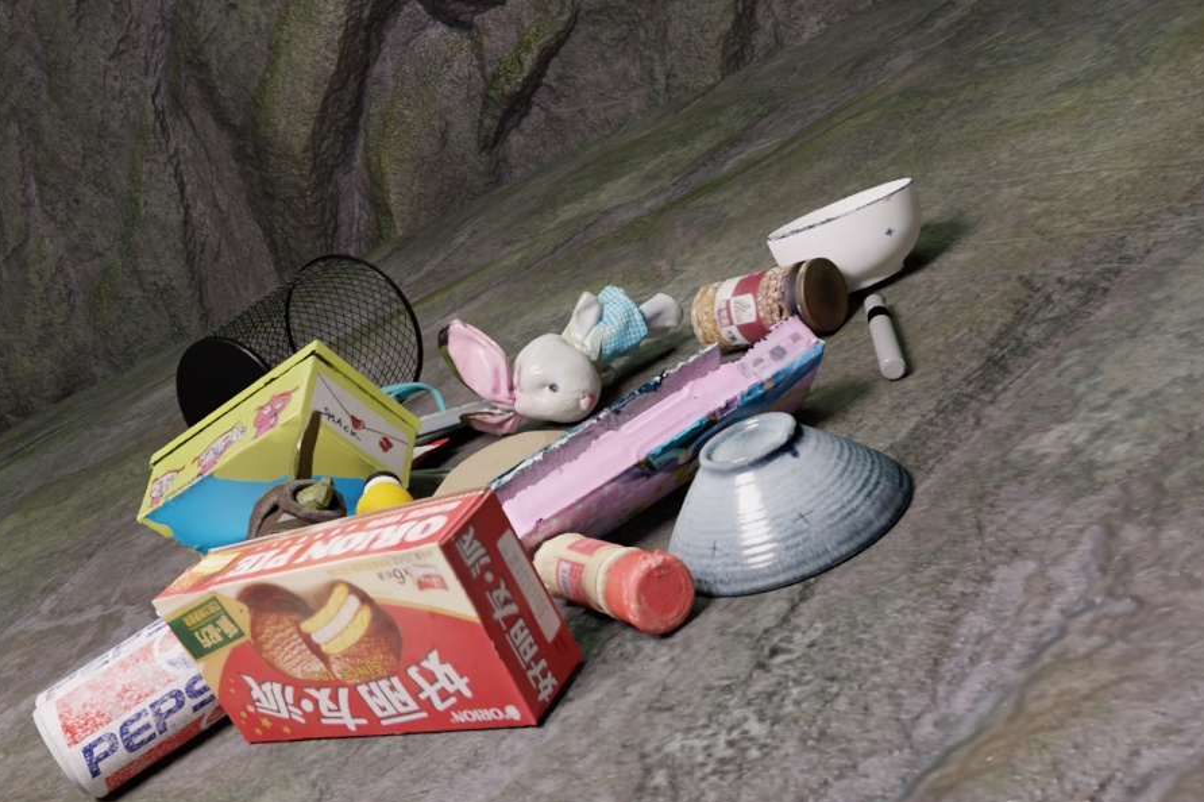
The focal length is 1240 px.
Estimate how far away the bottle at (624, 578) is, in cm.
67.7
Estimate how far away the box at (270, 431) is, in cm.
101.2
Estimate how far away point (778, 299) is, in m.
0.916
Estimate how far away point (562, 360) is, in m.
0.980
